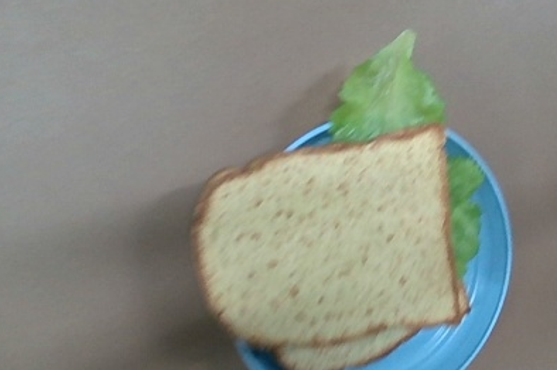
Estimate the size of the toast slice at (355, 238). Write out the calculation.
True size: about 15.3 cm
Endpoints: (196, 264), (450, 223)
Size in the image = sqrt((450 - 196)^2 + (264 - 223)^2) = 257 px
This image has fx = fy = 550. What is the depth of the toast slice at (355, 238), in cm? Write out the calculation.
Distance from the camera = focal length * true size / size in the image = 550 * 15.3 / 257 = 32.7 cm
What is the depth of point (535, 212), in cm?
41.5
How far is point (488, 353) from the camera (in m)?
0.425
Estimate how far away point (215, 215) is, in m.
0.292
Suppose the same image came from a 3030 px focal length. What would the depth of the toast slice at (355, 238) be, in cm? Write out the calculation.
Distance from the camera = focal length * true size / size in the image = 3030 * 15.3 / 257 = 180.4 cm
